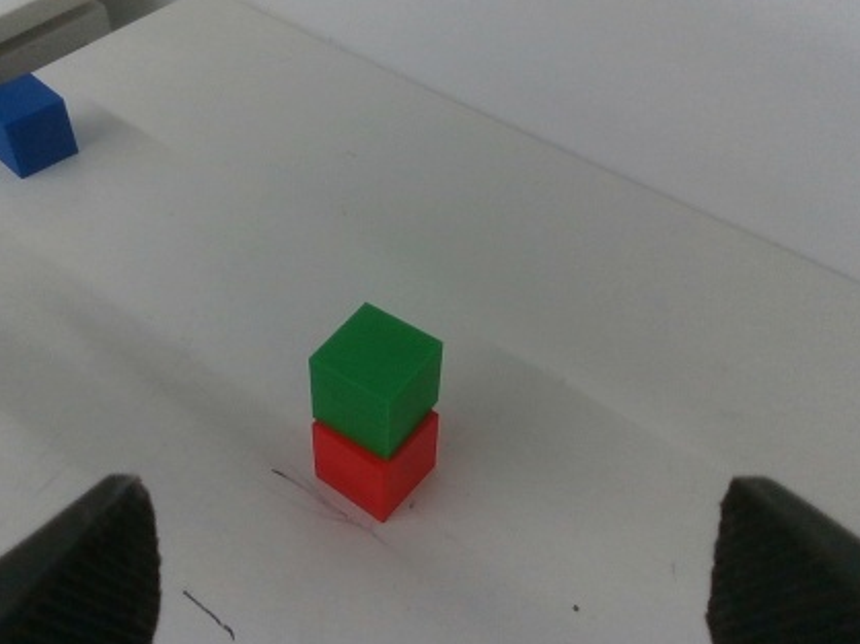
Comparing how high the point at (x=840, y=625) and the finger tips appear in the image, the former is lower.
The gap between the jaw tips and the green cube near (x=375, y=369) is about 33.3 centimetres.
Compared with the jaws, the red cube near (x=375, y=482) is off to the left.
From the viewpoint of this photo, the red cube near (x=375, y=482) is 49.1 centimetres away.
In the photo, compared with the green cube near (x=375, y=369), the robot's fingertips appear lower.
